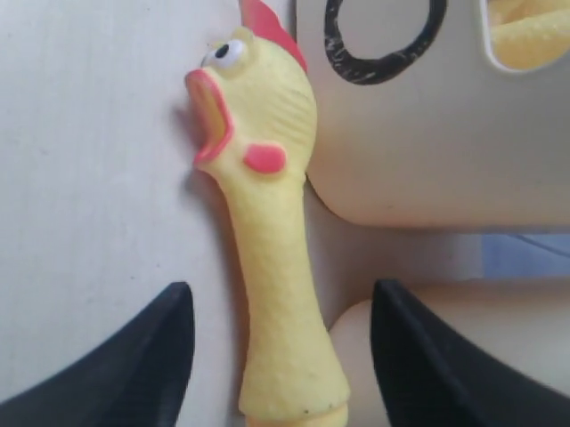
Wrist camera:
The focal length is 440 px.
How far must the jaws travel forward to reach the level of the shorter chicken located at (254, 133)? (Unit: cm) Format: JSON
=> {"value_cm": 5.9}
up/down in my cam frame to face the shorter chicken located at (254, 133)
Format: JSON
=> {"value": "up"}
For the shorter chicken located at (254, 133), what's the left/right correction for the gripper? (Unit: cm) Format: JSON Count left as positive.
=> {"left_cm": 1.0}
